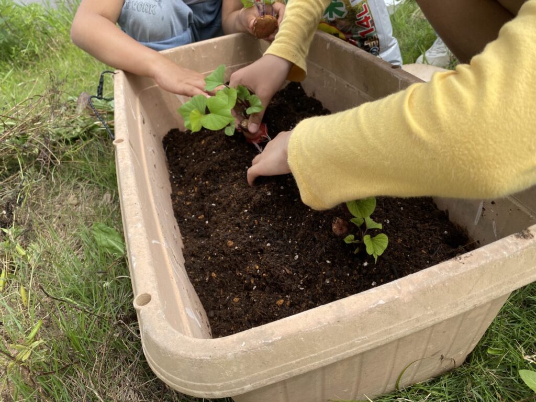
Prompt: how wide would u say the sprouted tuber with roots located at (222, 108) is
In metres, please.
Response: 0.111 m

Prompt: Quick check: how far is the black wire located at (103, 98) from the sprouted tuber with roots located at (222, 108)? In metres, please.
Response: 0.307 m

